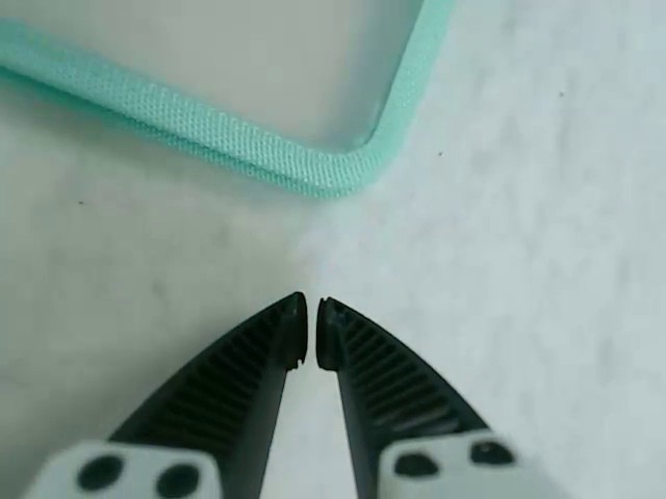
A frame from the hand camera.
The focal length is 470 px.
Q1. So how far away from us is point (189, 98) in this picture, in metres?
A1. 0.157m.

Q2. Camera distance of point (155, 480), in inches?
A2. Estimated at 2.9in.

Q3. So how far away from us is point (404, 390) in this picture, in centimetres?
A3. The camera is 9.7cm from point (404, 390).

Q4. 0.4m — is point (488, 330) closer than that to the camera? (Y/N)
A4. Y

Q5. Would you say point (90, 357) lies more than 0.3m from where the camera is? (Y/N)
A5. N

